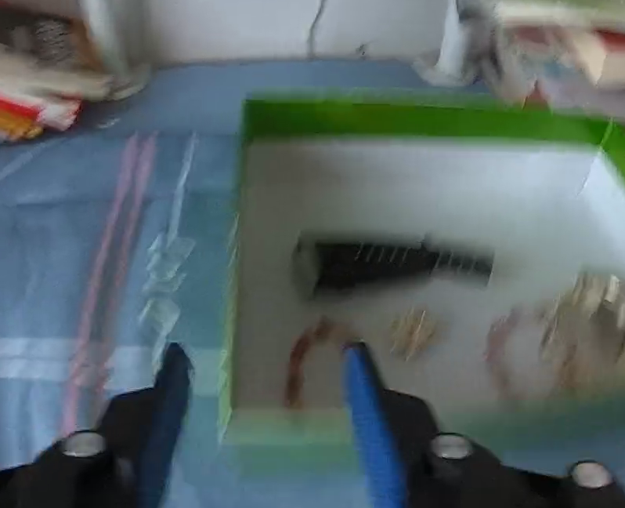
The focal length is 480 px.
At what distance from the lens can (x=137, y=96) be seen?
42.5 centimetres

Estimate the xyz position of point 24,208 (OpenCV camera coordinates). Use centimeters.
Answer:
(-21.2, -3.2, 31.0)

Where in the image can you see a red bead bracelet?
[305, 363]

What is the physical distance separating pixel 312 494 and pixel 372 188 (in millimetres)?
195

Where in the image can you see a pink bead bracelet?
(516, 355)

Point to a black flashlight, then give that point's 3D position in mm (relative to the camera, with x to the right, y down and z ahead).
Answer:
(391, 265), at (44, 6, 267)

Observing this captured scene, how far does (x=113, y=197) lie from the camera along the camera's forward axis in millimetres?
319

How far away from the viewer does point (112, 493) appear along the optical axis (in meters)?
0.068

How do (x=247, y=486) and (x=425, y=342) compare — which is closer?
(x=247, y=486)

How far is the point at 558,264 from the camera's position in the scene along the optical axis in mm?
292

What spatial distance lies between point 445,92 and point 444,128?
0.180 meters

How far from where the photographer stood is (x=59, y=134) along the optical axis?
356 mm

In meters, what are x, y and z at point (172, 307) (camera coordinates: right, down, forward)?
(-0.079, 0.031, 0.266)

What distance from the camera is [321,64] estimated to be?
0.488 meters

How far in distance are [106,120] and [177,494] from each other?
0.315 meters

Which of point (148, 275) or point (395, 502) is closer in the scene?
point (395, 502)

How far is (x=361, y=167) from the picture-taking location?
31.3 cm

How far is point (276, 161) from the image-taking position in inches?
12.04

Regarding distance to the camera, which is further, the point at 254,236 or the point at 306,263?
the point at 254,236

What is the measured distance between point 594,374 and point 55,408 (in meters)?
0.292
